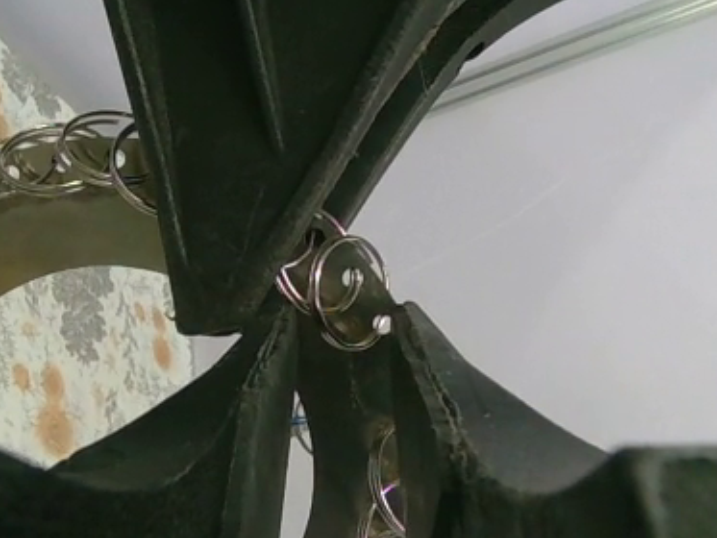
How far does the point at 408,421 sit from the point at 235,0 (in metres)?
0.079

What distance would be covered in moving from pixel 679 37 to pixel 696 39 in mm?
20

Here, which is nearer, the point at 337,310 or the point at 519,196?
the point at 337,310

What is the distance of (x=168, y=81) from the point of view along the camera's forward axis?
13.6 centimetres

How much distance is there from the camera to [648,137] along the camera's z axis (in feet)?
2.829

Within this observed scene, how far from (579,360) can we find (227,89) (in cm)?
70.6

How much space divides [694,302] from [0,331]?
0.650 meters

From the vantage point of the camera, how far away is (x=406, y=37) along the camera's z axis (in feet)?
0.420

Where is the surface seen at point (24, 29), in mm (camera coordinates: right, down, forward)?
(-365, -261, 798)

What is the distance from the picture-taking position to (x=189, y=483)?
0.221ft

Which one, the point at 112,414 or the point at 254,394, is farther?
the point at 112,414

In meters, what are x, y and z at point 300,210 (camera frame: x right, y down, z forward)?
(-0.010, -0.011, 0.134)

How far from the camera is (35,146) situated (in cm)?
15.3

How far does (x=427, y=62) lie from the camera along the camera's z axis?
0.519ft

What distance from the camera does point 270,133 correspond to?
13.4cm

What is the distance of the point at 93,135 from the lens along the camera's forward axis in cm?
15.3

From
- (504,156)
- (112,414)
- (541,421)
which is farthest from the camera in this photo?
(504,156)

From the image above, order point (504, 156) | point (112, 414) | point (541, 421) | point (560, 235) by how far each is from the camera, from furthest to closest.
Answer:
1. point (504, 156)
2. point (560, 235)
3. point (112, 414)
4. point (541, 421)

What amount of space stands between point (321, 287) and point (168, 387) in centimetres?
73.0

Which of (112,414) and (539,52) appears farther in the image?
(539,52)

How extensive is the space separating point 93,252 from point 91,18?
2.401 feet

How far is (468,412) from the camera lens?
0.302ft

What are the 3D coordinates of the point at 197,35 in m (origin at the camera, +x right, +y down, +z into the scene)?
(-0.030, -0.043, 0.136)
